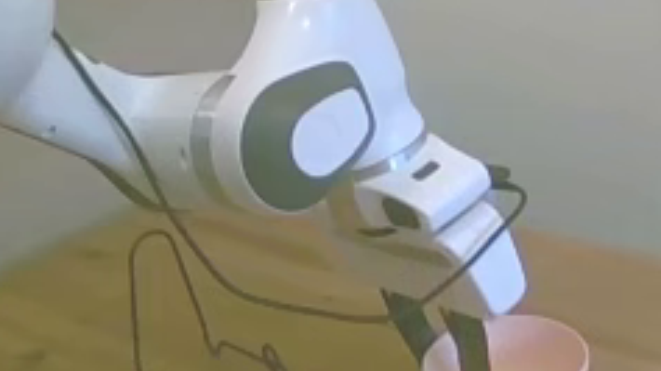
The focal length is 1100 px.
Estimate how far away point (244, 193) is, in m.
0.679
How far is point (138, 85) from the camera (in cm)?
74.4
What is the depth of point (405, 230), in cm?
76.0
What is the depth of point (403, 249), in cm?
80.2
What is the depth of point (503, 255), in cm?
74.7
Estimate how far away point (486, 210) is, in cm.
75.1
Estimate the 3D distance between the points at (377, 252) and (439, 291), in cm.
6.4
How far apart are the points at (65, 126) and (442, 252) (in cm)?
26.8
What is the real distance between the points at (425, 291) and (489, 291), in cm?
7.5
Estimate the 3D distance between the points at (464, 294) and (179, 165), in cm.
21.7
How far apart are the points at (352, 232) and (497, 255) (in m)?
0.145
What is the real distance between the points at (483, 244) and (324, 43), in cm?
17.3
